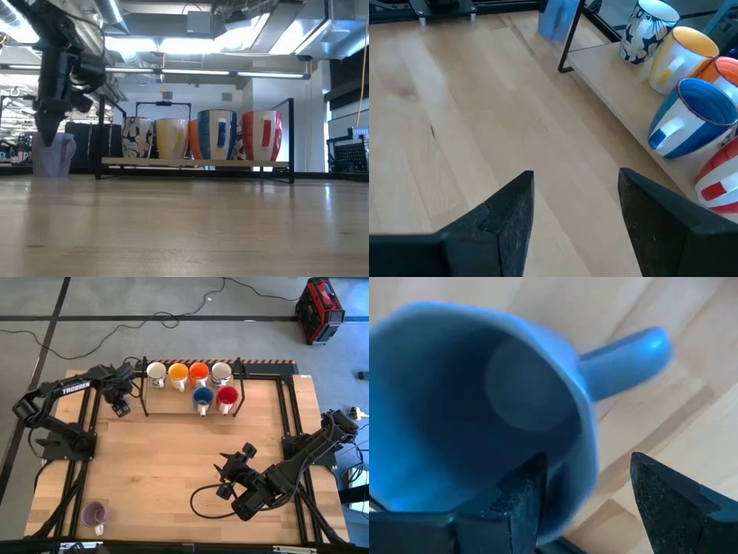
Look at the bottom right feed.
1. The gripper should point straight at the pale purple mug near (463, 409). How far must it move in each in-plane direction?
71 mm left, then 10 mm up
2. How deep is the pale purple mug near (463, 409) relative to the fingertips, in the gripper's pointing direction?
43 mm
